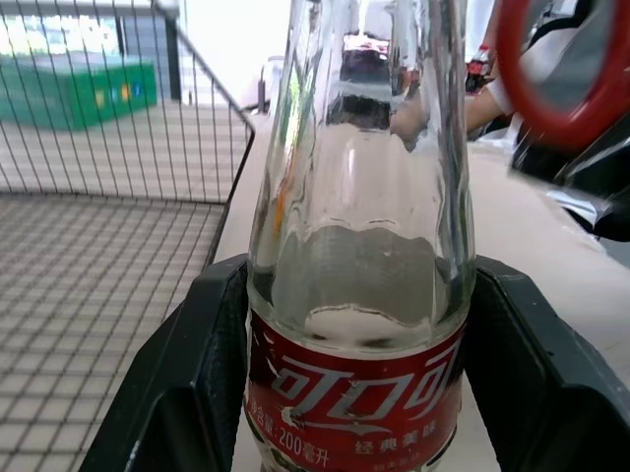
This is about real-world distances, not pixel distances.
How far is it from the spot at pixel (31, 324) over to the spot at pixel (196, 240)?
~110 millimeters
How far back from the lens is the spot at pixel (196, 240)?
Its depth is about 281 millimeters.
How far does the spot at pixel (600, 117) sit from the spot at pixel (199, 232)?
About 259 millimeters, straight-line.
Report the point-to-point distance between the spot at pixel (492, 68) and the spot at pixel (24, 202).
Approximately 359 millimeters.
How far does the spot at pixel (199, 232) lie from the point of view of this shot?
It's about 290 millimeters away.
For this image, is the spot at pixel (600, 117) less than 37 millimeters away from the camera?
No
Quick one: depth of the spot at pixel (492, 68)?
About 62 millimeters.
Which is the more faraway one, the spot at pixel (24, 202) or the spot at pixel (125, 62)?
The spot at pixel (125, 62), I'd say.
